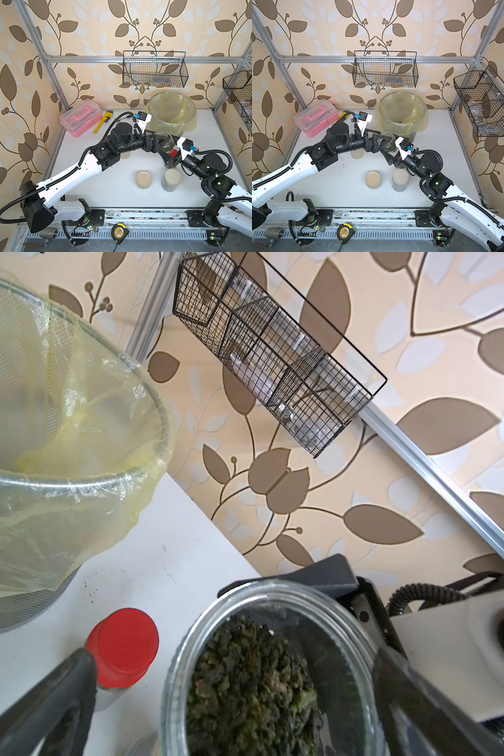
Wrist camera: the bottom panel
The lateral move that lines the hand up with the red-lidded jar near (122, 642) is 11.4cm left.
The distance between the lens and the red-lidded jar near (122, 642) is 28.7cm.
